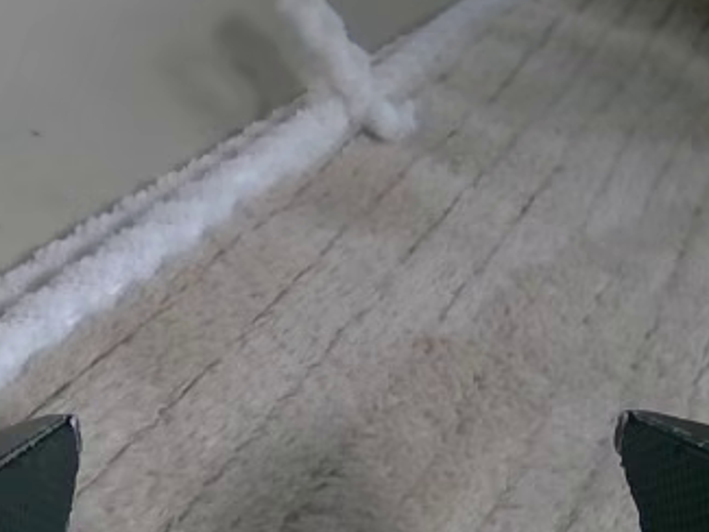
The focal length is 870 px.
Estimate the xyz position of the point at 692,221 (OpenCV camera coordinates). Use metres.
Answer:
(0.080, -0.010, 0.214)

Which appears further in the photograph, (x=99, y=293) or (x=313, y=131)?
(x=313, y=131)

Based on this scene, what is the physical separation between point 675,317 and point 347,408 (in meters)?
0.086

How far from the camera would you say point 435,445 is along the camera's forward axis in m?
0.136

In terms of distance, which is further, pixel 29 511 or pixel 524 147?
pixel 524 147

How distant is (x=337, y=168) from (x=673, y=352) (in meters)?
0.077

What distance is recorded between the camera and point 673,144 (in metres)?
0.236

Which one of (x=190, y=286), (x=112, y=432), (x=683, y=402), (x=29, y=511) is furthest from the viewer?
(x=683, y=402)

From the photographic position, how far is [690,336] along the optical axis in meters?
0.183

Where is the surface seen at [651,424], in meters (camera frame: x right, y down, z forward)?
(0.033, 0.018, 0.099)

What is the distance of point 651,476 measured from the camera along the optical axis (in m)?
0.098

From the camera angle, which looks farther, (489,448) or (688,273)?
(688,273)

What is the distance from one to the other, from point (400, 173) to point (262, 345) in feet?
0.195

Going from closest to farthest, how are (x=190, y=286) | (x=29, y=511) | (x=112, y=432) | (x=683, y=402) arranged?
(x=29, y=511)
(x=112, y=432)
(x=190, y=286)
(x=683, y=402)

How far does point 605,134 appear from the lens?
224 mm

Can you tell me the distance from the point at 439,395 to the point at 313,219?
4.1cm

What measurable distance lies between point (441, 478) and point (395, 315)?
31 mm

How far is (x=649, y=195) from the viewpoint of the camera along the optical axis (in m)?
0.213

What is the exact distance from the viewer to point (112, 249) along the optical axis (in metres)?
0.134

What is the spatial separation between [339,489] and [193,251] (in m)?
0.047

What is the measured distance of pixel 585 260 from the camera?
0.184 metres

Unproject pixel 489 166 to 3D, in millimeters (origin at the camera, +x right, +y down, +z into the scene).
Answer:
(29, -21, 193)

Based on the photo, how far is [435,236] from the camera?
0.169 m
